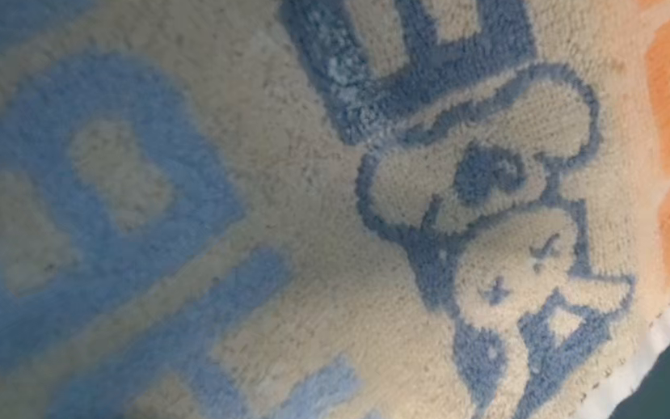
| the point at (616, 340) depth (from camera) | 14.1 centimeters |
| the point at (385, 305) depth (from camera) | 11.3 centimeters |
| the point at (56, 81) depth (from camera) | 8.6 centimeters |
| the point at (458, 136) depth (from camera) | 10.6 centimeters |
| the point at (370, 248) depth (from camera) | 10.9 centimeters |
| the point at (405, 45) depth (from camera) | 9.5 centimeters |
